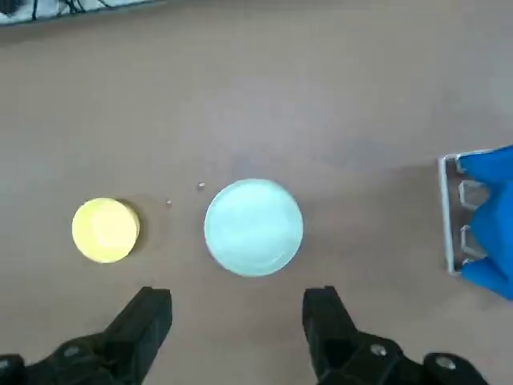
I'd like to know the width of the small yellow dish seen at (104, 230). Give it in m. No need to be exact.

0.12 metres.

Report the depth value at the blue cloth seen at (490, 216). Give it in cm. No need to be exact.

47 centimetres.

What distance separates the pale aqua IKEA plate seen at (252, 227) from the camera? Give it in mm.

598 millimetres.

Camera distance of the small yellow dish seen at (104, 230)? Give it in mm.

598 millimetres.

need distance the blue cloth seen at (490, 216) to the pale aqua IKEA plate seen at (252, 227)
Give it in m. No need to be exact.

0.39 metres.

